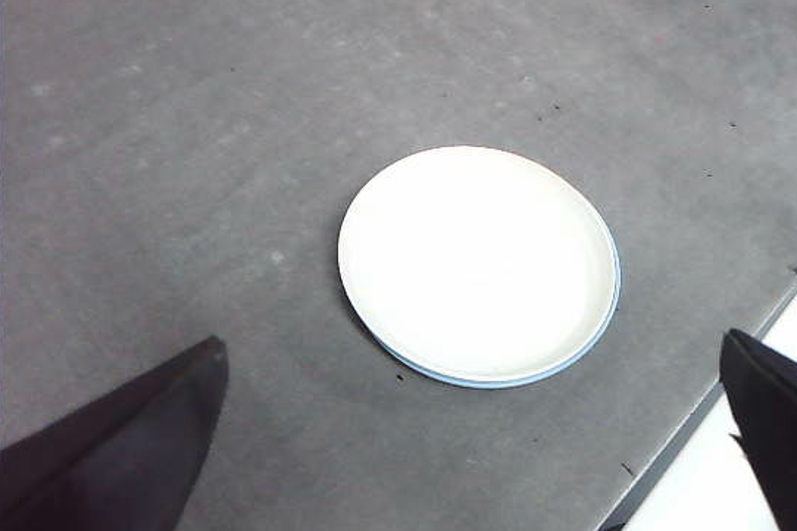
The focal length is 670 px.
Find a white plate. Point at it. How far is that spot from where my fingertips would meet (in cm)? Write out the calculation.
Where the fingertips would meet: pixel (482, 352), depth ≈ 12.3 cm
White plate: pixel (481, 264), depth ≈ 51.0 cm
Forward = object depth - fingertip depth = 51.0 - 12.3 = 38.7 cm
Right of the fingertips ≈ 0.2 cm
Down from the fingertips ≈ 2.6 cm
Distance = √(forward² + right² + down²) = √(38.7² + 0.2² + 2.6²) = 38.8 cm
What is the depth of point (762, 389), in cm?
10.5
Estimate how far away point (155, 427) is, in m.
0.099
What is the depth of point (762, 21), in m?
0.736
